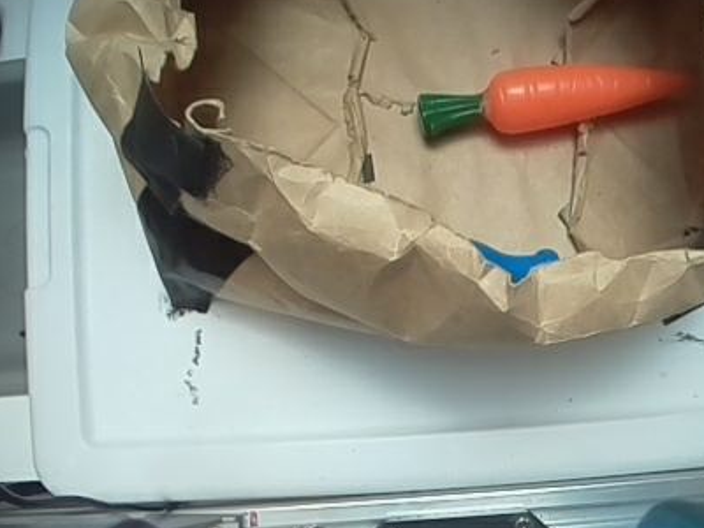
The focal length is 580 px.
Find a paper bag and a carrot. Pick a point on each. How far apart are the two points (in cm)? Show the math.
Paper bag: pixel (254, 58), depth ≈ 28.5 cm
Carrot: pixel (532, 99), depth ≈ 26.7 cm
Offset in the image plane ≈ 13.7 cm
Depth offset = 28.5 - 26.7 = 1.8 cm
Distance = √(offset in the image plane² + depth offset²) = √(13.7² + 1.8²) = 13.8 cm
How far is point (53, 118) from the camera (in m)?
0.284
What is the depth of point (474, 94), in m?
0.282
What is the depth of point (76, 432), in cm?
27.7
